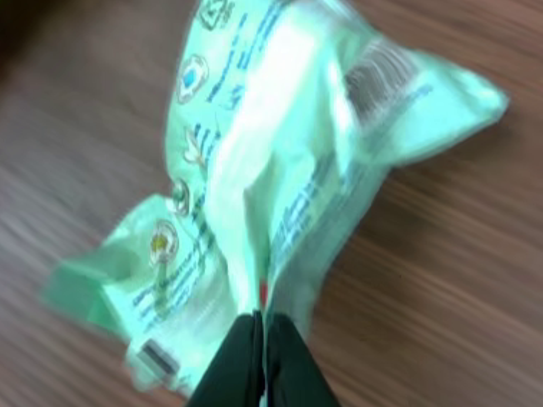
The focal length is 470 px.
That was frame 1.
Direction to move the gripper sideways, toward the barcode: right.
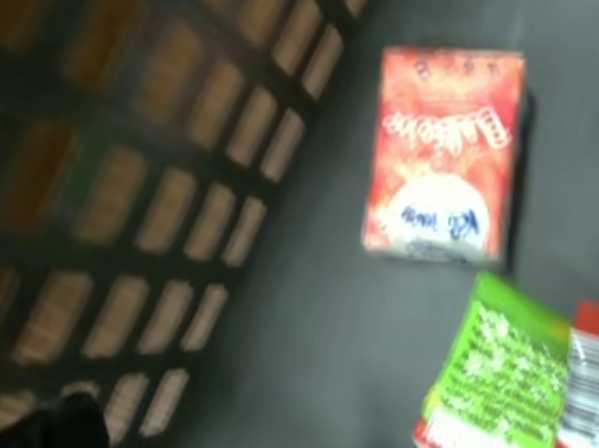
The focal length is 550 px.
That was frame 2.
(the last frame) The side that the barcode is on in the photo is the right.
